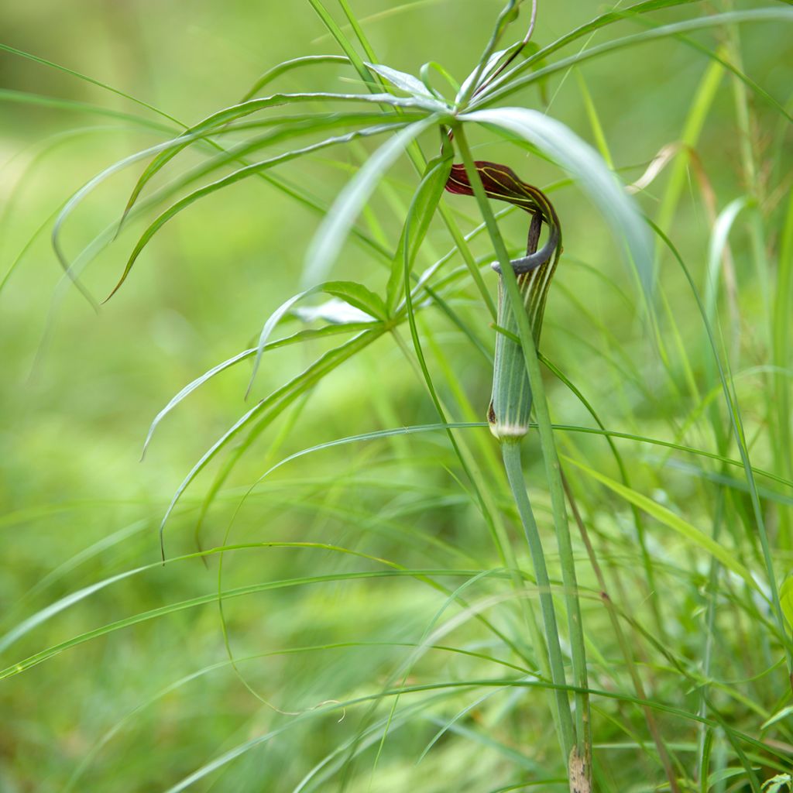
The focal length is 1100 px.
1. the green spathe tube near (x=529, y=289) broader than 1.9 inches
Nope
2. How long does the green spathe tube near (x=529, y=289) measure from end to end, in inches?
Around 4.4 inches
